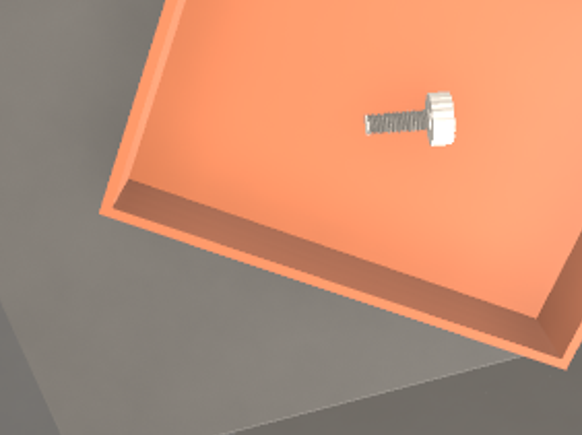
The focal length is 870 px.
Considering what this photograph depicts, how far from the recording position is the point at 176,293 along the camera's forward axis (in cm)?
43.9

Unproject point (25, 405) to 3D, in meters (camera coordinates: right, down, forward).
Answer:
(-0.382, 0.271, 1.262)

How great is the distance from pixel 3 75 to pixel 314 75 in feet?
0.46

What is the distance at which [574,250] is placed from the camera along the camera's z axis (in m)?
0.43

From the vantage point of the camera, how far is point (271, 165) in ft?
1.36

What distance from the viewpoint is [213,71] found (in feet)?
1.31

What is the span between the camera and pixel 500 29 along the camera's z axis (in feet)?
1.29

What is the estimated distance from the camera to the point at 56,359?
45.0cm

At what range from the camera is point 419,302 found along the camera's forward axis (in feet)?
1.32

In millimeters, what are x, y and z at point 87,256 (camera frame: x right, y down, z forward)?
(-100, 19, 432)

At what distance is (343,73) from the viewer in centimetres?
40.0

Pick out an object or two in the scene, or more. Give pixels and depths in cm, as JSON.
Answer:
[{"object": "bolt", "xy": [419, 120], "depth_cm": 39.2}, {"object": "tray", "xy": [397, 21], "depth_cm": 39.2}]
